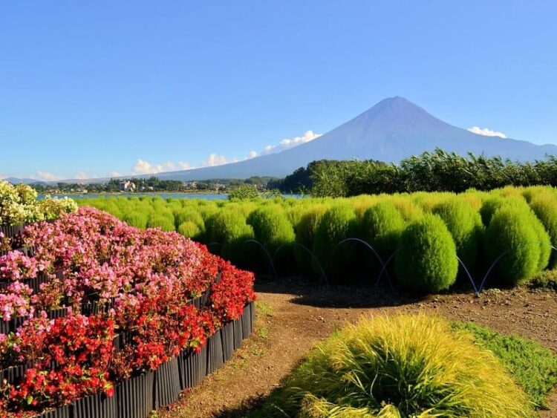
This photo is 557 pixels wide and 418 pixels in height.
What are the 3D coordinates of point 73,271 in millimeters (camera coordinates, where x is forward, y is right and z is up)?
(5109, -2449, -744)

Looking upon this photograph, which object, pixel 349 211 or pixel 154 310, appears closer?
pixel 154 310

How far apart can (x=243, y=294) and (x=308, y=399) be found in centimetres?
222

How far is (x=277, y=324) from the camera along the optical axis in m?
5.42

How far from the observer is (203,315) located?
4043mm

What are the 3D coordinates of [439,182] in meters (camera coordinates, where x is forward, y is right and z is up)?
(15.21, 5.71, 0.95)

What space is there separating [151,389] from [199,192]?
2883 centimetres

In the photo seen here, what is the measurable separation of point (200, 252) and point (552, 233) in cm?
637

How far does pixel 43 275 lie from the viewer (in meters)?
4.98

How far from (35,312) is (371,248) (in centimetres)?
505

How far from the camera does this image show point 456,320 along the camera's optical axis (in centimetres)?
555

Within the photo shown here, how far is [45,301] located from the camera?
4.06m

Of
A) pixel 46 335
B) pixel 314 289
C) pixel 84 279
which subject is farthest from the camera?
pixel 314 289

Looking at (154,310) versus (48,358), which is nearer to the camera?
(48,358)

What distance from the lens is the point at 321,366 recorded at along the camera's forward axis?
3.12 metres

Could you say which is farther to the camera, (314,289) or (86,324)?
(314,289)

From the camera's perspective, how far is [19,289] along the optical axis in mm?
3924

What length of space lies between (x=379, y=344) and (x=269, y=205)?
683 centimetres

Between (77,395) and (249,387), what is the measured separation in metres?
1.46

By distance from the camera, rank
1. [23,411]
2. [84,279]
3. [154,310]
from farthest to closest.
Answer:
[84,279]
[154,310]
[23,411]

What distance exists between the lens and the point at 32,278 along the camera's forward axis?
483 cm

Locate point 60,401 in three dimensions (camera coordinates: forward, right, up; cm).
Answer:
(278, -141, -125)

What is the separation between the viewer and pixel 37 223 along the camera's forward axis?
20.6 ft
